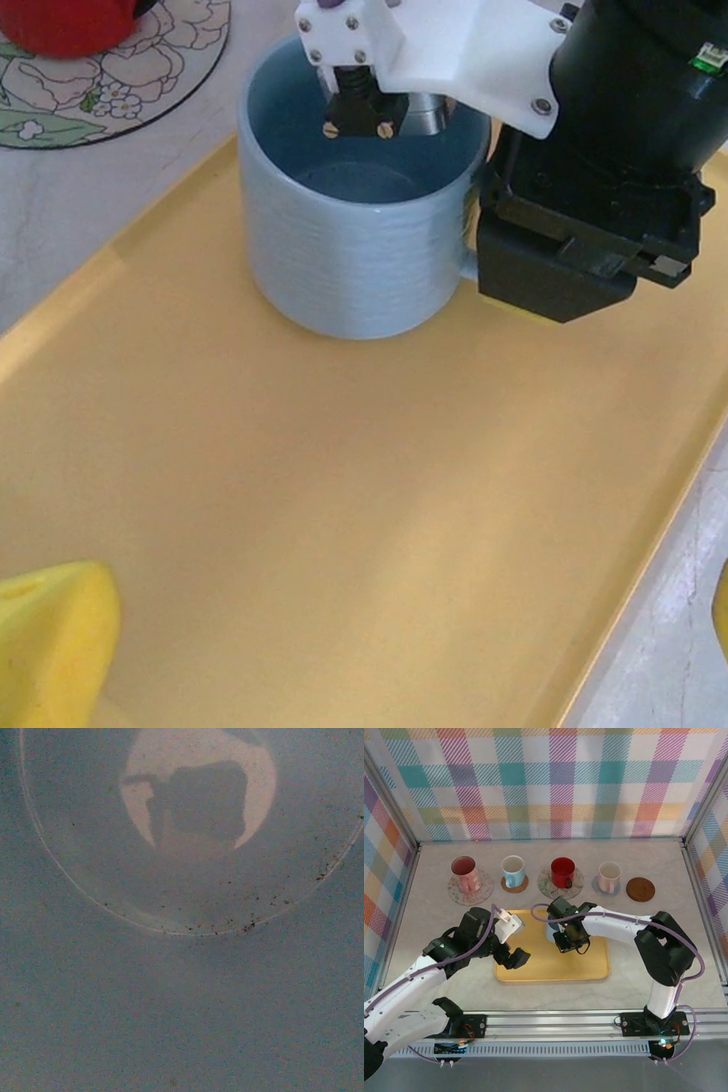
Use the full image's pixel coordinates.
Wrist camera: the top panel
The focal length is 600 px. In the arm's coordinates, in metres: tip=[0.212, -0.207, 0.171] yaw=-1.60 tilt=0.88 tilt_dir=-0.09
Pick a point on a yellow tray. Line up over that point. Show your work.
Yellow tray: pixel (390, 501)
Spot straight below the gripper: (388, 615)
Error right in the image ≈ 0.001 m
Error up in the image ≈ 0.044 m
Image right, in the arm's axes = (cos(yaw), sin(yaw)) = (cos(-1.60), sin(-1.60)) = (-0.029, -1.000)
Image up, in the arm's axes = (-sin(yaw), cos(yaw)) = (1.000, -0.029)
Move = error right * image right + error up * image up = 0.001 * (-0.029, -1.000) + 0.044 * (1.000, -0.029) = (0.044, -0.002) m
New position = tip + move = (0.212, -0.207) + (0.044, -0.002) = (0.256, -0.209) m
Distance to move = sqrt(0.044^2 + (-0.002)^2) = 0.044 m
Already lined up (within 0.02 m)? 0.044 >= 0.02, so no
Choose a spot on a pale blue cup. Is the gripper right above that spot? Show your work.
Pale blue cup: pixel (360, 243)
Spot straight below the gripper: (388, 615)
Error right in the image ≈ -0.013 m
Error up in the image ≈ 0.114 m
Image right, in the arm's axes = (cos(yaw), sin(yaw)) = (cos(-1.60), sin(-1.60)) = (-0.029, -1.000)
Image up, in the arm's axes = (-sin(yaw), cos(yaw)) = (1.000, -0.029)
Move = error right * image right + error up * image up = -0.013 * (-0.029, -1.000) + 0.114 * (1.000, -0.029) = (0.114, 0.010) m
New position = tip + move = (0.212, -0.207) + (0.114, 0.010) = (0.326, -0.197) m
Distance to move = sqrt(0.114^2 + 0.010^2) = 0.114 m
Lined up (within 0.02 m)? 0.114 >= 0.02, so no
